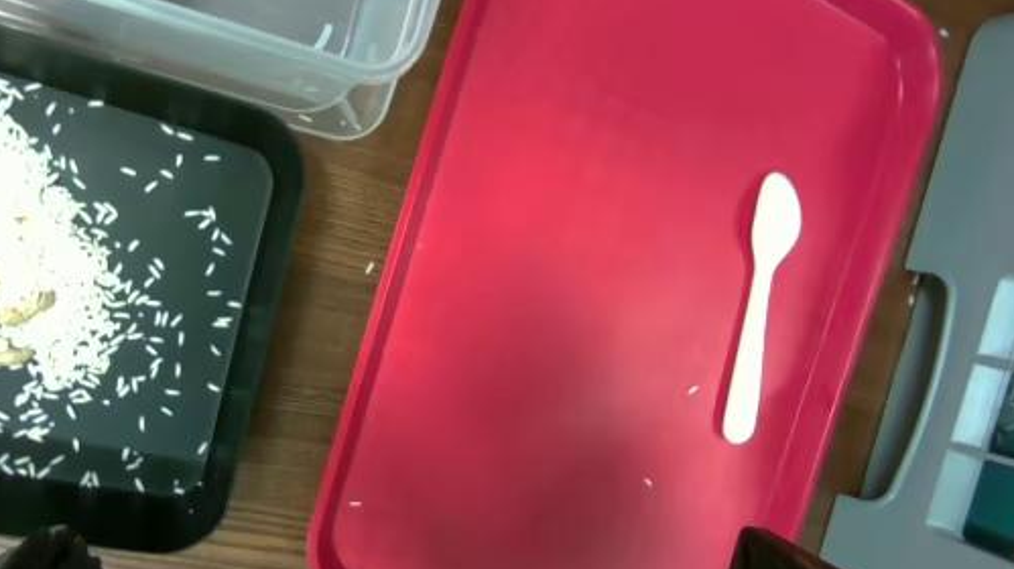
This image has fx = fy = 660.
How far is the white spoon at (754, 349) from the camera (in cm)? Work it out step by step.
True size ≈ 15.8 cm
Endpoints: (737, 444), (786, 176)
Apparent size = √((786 − 737)² + (444 − 176)²) = 272 px
Depth = focal length × true size ÷ apparent size = 660 × 15.8 ÷ 272 = 38.3 cm
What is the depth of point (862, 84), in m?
0.390
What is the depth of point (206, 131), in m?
0.287
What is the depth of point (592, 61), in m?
0.339
